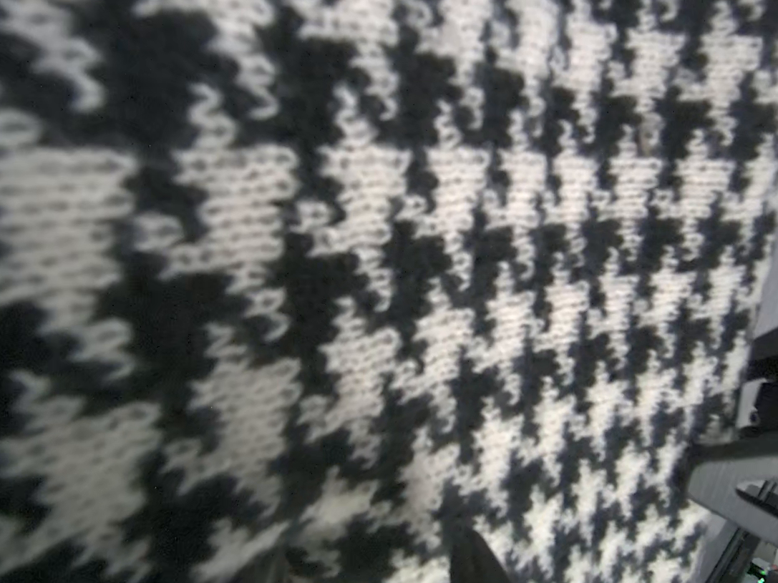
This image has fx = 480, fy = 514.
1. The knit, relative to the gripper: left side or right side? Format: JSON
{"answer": "left"}
